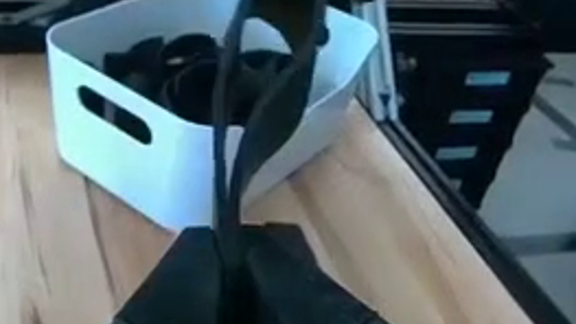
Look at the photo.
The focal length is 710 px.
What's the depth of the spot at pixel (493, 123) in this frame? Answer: Roughly 74.4 cm from the viewpoint.
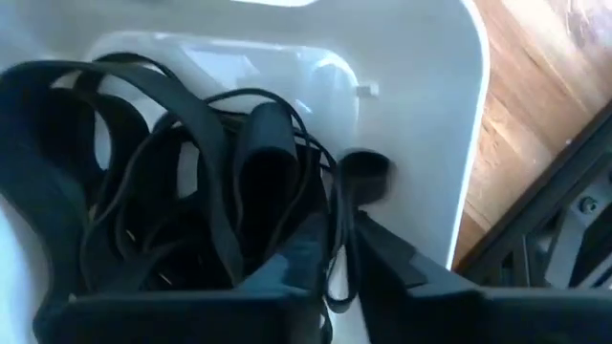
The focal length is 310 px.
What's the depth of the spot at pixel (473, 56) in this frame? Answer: Roughly 7.5 cm from the viewpoint.
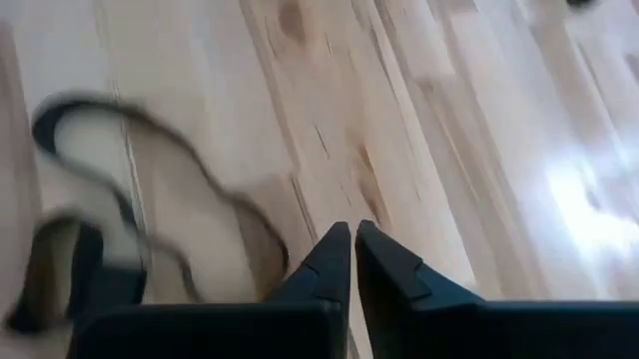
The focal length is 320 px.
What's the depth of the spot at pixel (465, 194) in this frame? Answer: Roughly 21.8 cm from the viewpoint.
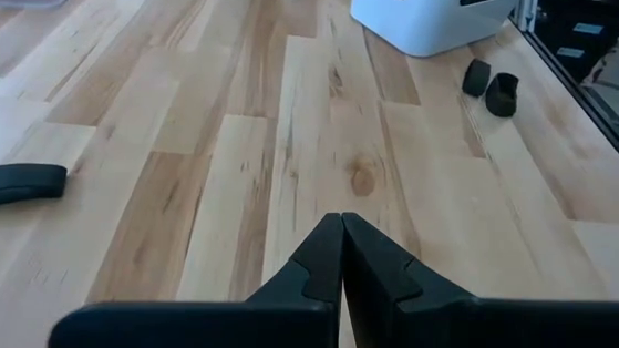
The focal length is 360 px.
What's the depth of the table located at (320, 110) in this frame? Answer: Roughly 31.1 cm from the viewpoint.
